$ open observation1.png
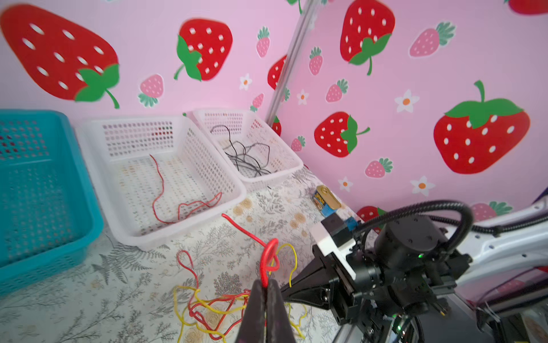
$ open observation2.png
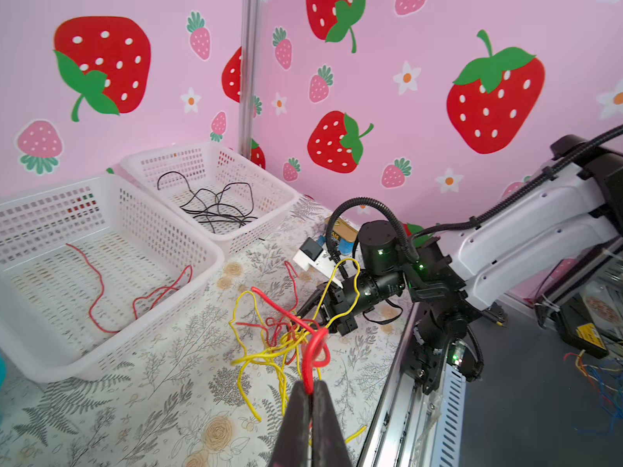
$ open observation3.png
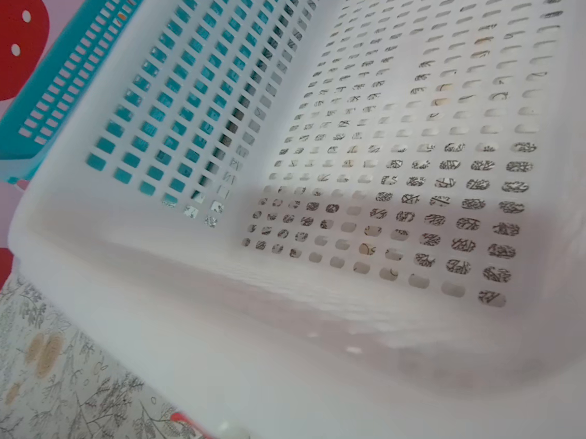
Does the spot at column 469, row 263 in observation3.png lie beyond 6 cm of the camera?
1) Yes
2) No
1
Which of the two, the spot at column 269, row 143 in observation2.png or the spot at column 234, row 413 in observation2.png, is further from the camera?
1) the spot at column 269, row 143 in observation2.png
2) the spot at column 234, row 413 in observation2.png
1
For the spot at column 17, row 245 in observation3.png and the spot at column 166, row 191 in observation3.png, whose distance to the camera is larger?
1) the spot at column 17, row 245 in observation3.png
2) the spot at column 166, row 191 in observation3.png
2
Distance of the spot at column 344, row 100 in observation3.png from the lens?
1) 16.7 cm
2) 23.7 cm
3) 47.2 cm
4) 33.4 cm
2
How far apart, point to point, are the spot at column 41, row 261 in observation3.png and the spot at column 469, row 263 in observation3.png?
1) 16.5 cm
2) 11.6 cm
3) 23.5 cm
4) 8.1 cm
1
